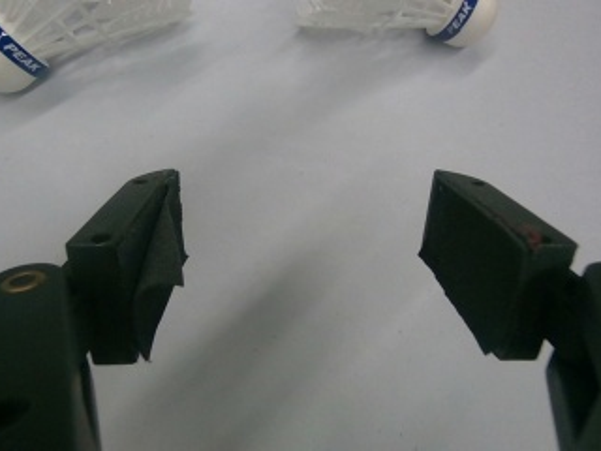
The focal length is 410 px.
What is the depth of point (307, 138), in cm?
16.4
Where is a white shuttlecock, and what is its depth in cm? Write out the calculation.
Position in the image: (457, 21)
Edge pixels: (299, 23), (491, 23)
Size in the image = 491 - 299 = 192 px
Real size ~ 8.0 cm
Depth = focal length * real size / size in the image = 410 * 8.0 / 192 = 17.1 cm
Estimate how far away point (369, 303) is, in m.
0.148
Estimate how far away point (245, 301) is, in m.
0.144
